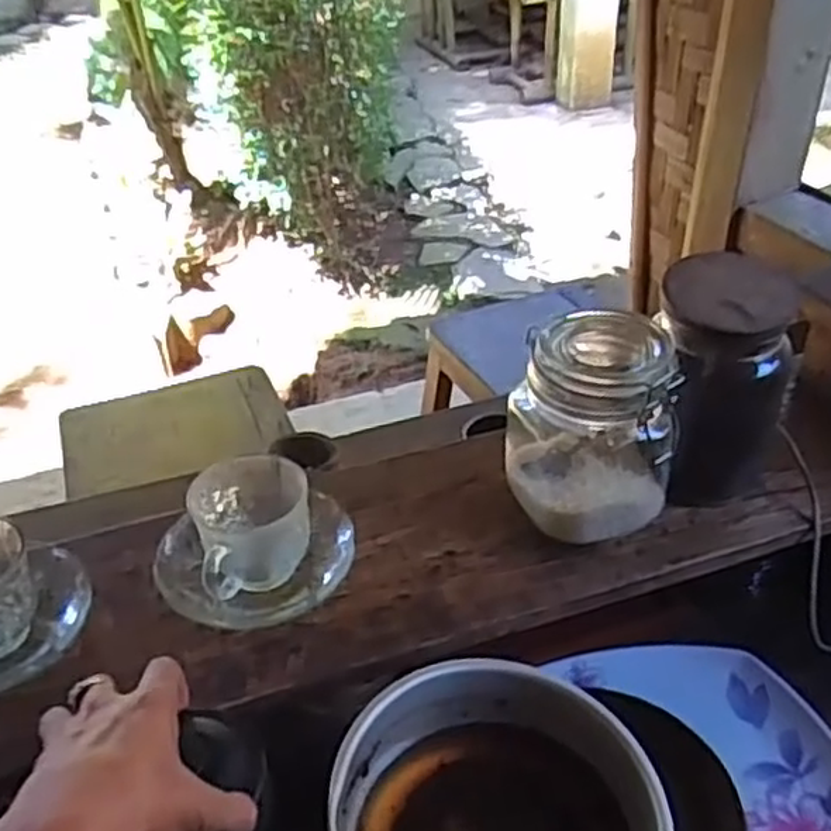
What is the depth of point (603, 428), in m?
0.58
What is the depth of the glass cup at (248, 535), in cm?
62.2
